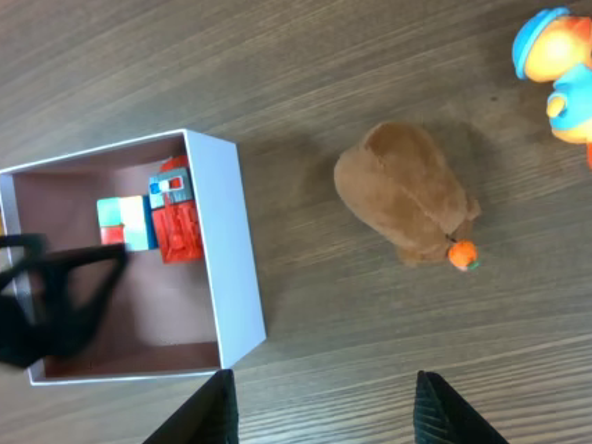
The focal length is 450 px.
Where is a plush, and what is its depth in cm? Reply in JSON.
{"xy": [399, 190], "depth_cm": 31.3}
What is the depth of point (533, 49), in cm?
32.8
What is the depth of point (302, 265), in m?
0.422
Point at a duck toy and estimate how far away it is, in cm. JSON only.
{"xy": [553, 58], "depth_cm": 32.3}
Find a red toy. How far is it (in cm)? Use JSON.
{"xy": [172, 200], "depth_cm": 37.4}
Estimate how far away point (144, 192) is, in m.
0.457
